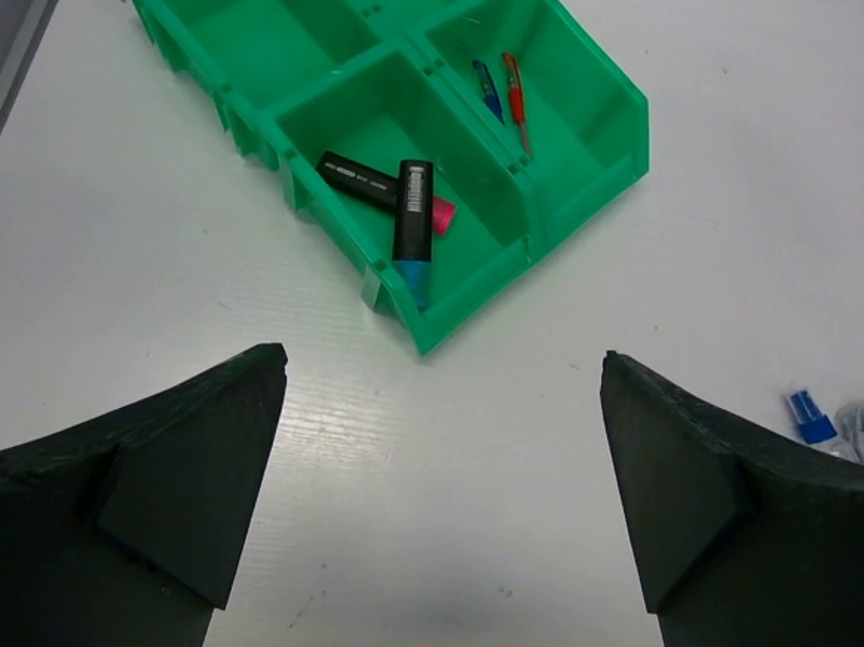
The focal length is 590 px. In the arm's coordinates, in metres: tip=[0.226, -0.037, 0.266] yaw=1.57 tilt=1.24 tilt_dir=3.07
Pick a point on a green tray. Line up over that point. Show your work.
Green tray: at (325, 42)
Where the gripper would land: (373, 449)
Gap right in the picture ≈ -0.059 m
Gap up in the picture ≈ 0.310 m
Picture right, in the arm's axes = (cos(yaw), sin(yaw)) = (cos(1.57), sin(1.57)) = (0.001, 1.000)
Picture up, in the arm's axes = (-sin(yaw), cos(yaw)) = (-1.000, 0.001)
Move = gap right × picture right + gap up × picture up = -0.059 × (0.001, 1.000) + 0.310 × (-1.000, 0.001) = (-0.310, -0.059) m
Target = tip + move = (0.226, -0.037) + (-0.310, -0.059) = (-0.084, -0.096) m
Distance to move = √((-0.310)² + (-0.059)²) = 0.316 m
Lined up before the move (within 0.02 m)? 0.316 ≥ 0.02, so no
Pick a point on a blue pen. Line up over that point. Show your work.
Blue pen: at (484, 69)
Where the gripper would land: (373, 449)
Gap right in the picture ≈ 0.071 m
Gap up in the picture ≈ 0.309 m
Picture right, in the arm's axes = (cos(yaw), sin(yaw)) = (cos(1.57), sin(1.57)) = (0.001, 1.000)
Picture up, in the arm's axes = (-sin(yaw), cos(yaw)) = (-1.000, 0.001)
Move = gap right × picture right + gap up × picture up = 0.071 × (0.001, 1.000) + 0.309 × (-1.000, 0.001) = (-0.309, 0.071) m
Target = tip + move = (0.226, -0.037) + (-0.309, 0.071) = (-0.083, 0.034) m
Distance to move = √((-0.309)² + 0.071²) = 0.317 m
Lined up before the move (within 0.02 m)? 0.317 ≥ 0.02, so no
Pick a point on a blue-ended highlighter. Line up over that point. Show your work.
Blue-ended highlighter: at (414, 186)
Where the gripper would land: (373, 449)
Gap right in the picture ≈ 0.015 m
Gap up in the picture ≈ 0.179 m
Picture right, in the arm's axes = (cos(yaw), sin(yaw)) = (cos(1.57), sin(1.57)) = (0.001, 1.000)
Picture up, in the arm's axes = (-sin(yaw), cos(yaw)) = (-1.000, 0.001)
Move = gap right × picture right + gap up × picture up = 0.015 × (0.001, 1.000) + 0.179 × (-1.000, 0.001) = (-0.179, 0.015) m
Target = tip + move = (0.226, -0.037) + (-0.179, 0.015) = (0.047, -0.022) m
Distance to move = √((-0.179)² + 0.015²) = 0.180 m
Lined up before the move (within 0.02 m)? 0.180 ≥ 0.02, so no
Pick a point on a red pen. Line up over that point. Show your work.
Red pen: at (517, 98)
Where the gripper would land: (373, 449)
Gap right in the picture ≈ 0.099 m
Gap up in the picture ≈ 0.284 m
Picture right, in the arm's axes = (cos(yaw), sin(yaw)) = (cos(1.57), sin(1.57)) = (0.001, 1.000)
Picture up, in the arm's axes = (-sin(yaw), cos(yaw)) = (-1.000, 0.001)
Move = gap right × picture right + gap up × picture up = 0.099 × (0.001, 1.000) + 0.284 × (-1.000, 0.001) = (-0.284, 0.099) m
Target = tip + move = (0.226, -0.037) + (-0.284, 0.099) = (-0.058, 0.062) m
Distance to move = √((-0.284)² + 0.099²) = 0.301 m
Lined up before the move (within 0.02 m)? 0.301 ≥ 0.02, so no
